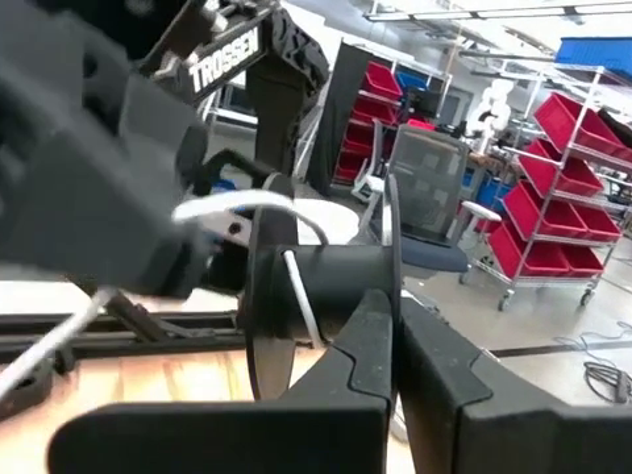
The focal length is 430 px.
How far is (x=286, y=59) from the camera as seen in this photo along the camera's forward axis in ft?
1.375

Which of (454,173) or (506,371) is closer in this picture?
(506,371)

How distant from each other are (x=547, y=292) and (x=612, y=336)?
0.653 meters

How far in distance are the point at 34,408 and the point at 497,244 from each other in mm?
3259

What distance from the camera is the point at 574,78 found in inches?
119.81

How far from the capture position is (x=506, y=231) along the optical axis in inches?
124.42

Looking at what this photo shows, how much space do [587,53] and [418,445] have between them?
3.441 meters

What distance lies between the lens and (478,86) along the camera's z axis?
5212mm

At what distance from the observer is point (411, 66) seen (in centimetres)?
509.3

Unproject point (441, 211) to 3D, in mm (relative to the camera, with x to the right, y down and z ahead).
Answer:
(783, -159, 2586)

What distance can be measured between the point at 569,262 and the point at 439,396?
12.481 ft

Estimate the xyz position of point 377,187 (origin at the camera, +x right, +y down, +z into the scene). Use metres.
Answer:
(0.314, -0.249, 2.141)

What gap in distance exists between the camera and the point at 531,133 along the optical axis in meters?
3.254

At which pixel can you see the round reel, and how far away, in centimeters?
(274, 306), 12.4 centimeters

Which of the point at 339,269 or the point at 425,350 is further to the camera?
the point at 339,269

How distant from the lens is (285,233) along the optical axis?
13.3 centimetres

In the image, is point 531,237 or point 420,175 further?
point 531,237

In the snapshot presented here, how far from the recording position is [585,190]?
2961 mm
